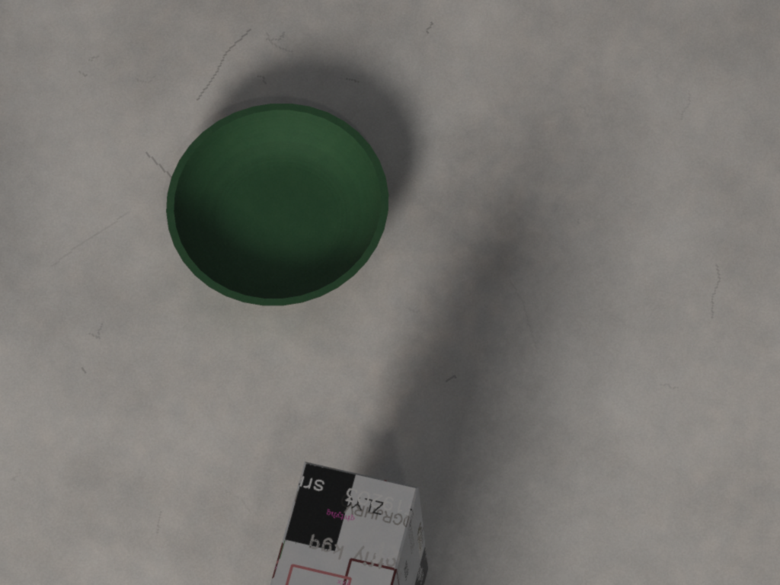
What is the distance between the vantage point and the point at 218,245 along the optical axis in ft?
3.525

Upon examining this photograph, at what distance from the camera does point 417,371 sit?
1.055 meters

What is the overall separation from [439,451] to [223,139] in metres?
0.152

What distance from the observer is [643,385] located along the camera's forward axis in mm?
1049

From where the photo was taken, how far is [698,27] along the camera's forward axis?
110.7 centimetres

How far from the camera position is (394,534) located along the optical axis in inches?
36.61

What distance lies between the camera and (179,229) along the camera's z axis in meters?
1.064

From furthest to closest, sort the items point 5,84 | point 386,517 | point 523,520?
point 5,84
point 523,520
point 386,517

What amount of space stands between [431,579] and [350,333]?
0.104 metres

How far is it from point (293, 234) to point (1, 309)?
0.117 metres

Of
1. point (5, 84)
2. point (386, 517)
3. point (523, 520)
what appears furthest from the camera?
point (5, 84)

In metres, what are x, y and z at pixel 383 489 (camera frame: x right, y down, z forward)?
(-0.002, 0.067, 0.936)

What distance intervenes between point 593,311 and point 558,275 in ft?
0.067

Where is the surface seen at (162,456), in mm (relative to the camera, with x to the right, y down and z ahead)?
(-86, 62, 1047)

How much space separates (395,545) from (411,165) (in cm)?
21.0

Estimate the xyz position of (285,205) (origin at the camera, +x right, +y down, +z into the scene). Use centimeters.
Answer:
(-4.1, -3.4, 108.1)

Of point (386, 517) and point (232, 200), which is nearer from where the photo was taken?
point (386, 517)

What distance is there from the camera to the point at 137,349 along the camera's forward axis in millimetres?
1064

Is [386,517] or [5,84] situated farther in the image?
[5,84]

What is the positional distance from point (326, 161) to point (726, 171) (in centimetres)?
15.7

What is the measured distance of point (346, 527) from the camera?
36.68 inches

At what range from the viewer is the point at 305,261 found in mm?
1071

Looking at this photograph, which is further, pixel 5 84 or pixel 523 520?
pixel 5 84
